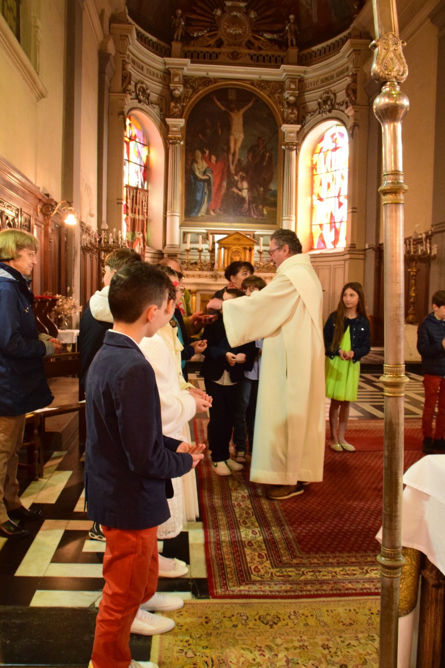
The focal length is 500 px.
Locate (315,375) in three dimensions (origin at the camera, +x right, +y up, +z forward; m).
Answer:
(0.65, -0.29, 3.56)

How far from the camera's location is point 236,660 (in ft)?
6.26

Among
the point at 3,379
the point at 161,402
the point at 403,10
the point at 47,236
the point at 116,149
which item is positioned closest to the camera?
the point at 161,402

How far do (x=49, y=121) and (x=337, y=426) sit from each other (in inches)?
264

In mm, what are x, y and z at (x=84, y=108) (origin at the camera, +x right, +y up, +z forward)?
(-2862, 4676, 10445)

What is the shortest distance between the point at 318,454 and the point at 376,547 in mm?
795

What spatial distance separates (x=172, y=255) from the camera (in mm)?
15133

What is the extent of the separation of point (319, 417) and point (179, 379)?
1189mm

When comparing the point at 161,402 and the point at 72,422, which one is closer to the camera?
the point at 161,402

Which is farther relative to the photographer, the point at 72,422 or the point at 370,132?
the point at 370,132

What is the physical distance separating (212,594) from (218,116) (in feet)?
50.8

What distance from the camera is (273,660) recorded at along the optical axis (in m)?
1.91

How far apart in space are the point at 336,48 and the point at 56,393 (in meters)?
13.2

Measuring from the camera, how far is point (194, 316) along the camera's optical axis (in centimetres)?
361

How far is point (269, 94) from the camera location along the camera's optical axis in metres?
15.6

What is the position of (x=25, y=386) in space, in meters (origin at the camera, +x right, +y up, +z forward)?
(-1.09, -0.29, 2.80)

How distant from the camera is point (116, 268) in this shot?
9.27 ft

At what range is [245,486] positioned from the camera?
3.77 metres

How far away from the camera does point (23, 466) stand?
373 cm

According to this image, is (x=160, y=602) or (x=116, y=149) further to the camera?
(x=116, y=149)

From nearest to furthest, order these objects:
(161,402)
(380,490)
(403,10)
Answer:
1. (161,402)
2. (380,490)
3. (403,10)

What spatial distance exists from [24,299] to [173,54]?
14.8m

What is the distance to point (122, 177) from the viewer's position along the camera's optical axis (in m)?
13.6
